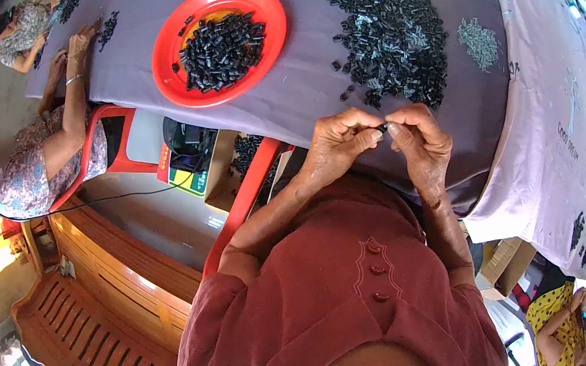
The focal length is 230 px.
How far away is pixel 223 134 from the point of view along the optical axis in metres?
0.823

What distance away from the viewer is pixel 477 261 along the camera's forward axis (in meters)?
0.676

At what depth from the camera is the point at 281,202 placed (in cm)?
30.3

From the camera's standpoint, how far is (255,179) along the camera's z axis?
0.408 m

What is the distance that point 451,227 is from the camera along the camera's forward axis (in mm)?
275

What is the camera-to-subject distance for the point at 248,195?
1.347ft

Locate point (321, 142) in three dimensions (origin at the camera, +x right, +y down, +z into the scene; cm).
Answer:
(3.2, -4.5, 25.4)

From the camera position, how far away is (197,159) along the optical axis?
82.3cm

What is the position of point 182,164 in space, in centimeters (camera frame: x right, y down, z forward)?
(-44.1, -7.8, 83.6)

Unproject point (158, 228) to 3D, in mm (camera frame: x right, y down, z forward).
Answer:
(-716, 231, 1049)

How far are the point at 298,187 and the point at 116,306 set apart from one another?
1.158m

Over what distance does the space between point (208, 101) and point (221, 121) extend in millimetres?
44

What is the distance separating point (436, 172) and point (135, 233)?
4.279 ft

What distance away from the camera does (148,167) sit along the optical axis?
2.815 ft

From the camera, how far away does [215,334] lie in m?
0.158

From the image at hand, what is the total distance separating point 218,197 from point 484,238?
0.970 meters
